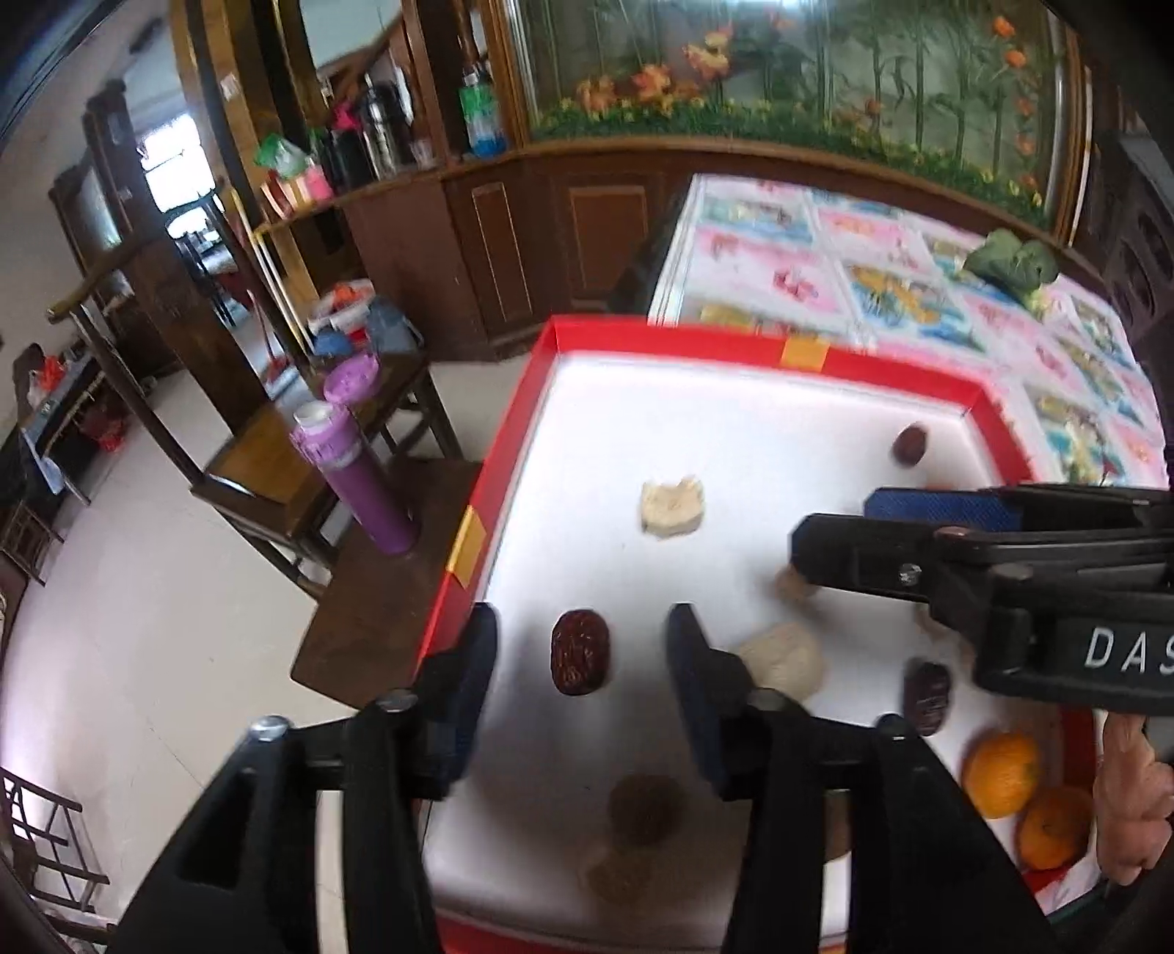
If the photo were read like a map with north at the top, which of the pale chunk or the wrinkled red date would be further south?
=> the wrinkled red date
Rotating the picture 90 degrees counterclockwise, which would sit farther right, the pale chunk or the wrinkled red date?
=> the wrinkled red date
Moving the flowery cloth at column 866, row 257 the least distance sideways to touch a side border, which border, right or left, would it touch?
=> right
